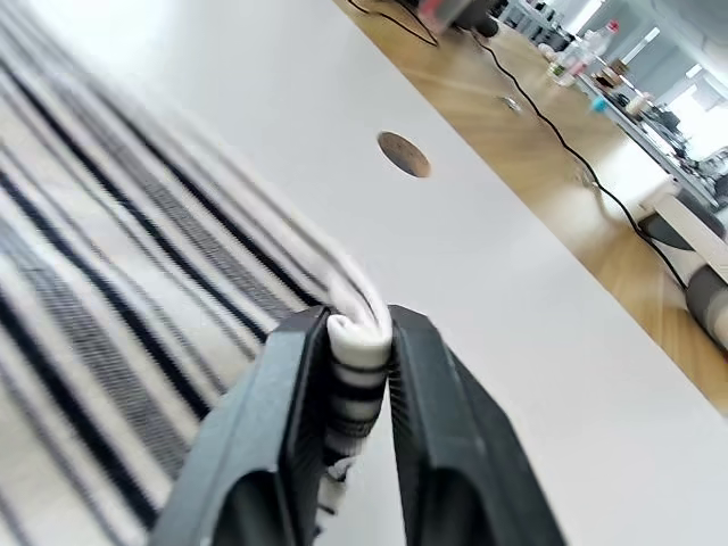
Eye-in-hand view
Say the depth of the spot at pixel (69, 456).
=> Around 8.1 centimetres
Depth difference? the spot at pixel (681, 306) vs. the spot at pixel (50, 251).
=> Around 29.4 centimetres
Is the spot at pixel (234, 208) less than 10 centimetres away from where the picture was taken? Return a boolean.
=> False
